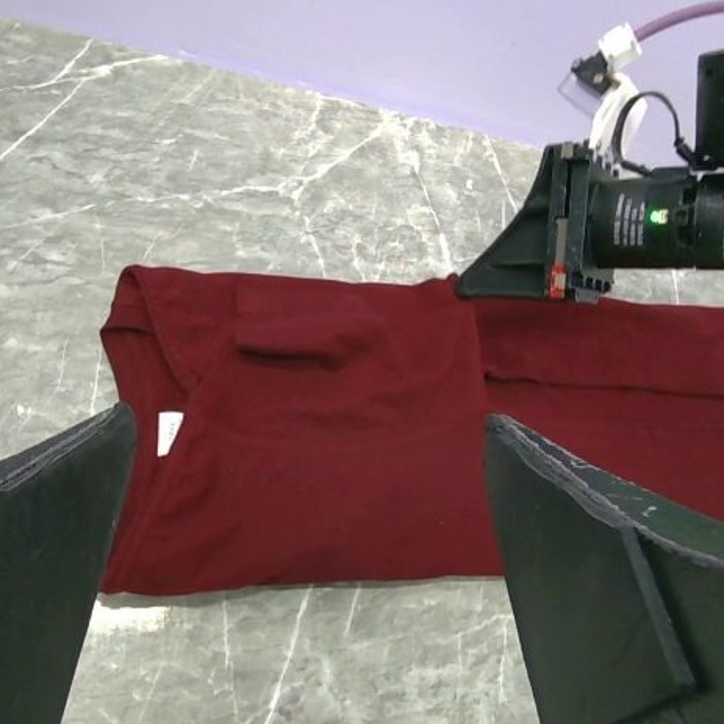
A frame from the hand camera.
Input: Does the white label at (171,419) lie on the left-hand or right-hand side of the gripper?
Output: Left
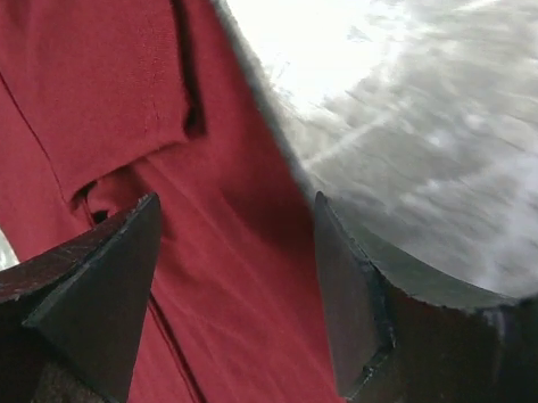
Input: Does the cloth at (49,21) lie on the left-hand or right-hand side of the gripper?
Output: Left
